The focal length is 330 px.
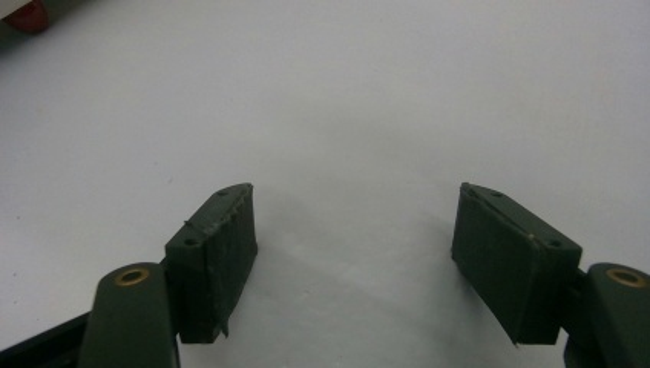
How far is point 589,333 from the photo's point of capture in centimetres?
5.6

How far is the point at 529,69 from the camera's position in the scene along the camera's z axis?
149mm

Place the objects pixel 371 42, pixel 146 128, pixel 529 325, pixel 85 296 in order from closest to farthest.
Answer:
1. pixel 529 325
2. pixel 85 296
3. pixel 146 128
4. pixel 371 42

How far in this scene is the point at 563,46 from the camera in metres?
0.157

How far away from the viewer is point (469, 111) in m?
0.135

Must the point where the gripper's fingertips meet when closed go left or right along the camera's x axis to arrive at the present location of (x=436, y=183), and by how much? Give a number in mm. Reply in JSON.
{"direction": "right", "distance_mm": 31}

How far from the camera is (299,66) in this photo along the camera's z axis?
0.146m

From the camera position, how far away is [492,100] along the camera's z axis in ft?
0.455

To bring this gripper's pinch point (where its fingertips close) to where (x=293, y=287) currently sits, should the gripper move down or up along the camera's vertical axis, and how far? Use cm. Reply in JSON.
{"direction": "down", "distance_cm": 2.4}

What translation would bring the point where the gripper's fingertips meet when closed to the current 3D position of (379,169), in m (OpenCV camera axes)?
(0.011, -0.012, 0.008)

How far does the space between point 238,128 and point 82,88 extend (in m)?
0.071

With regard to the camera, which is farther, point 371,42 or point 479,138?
point 371,42

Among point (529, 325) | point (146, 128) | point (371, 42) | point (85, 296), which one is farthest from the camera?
point (371, 42)

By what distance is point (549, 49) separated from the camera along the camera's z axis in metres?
0.156

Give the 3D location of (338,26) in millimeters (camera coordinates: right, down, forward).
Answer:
(7, -76, 160)

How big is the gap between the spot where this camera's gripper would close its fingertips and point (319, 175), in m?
0.015

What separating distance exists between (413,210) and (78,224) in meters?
0.110

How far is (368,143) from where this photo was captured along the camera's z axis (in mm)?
126

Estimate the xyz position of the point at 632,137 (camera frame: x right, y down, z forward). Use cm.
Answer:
(12.2, -1.8, 13.1)

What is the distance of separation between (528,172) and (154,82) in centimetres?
15.2

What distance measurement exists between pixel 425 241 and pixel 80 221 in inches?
4.42

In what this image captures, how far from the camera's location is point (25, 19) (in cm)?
14.7

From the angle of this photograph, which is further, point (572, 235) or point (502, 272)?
point (572, 235)

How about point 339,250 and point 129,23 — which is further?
point 129,23

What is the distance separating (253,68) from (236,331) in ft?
0.348

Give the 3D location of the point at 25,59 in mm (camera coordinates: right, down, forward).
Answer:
(-131, -55, 145)

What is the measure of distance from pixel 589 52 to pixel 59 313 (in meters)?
0.232
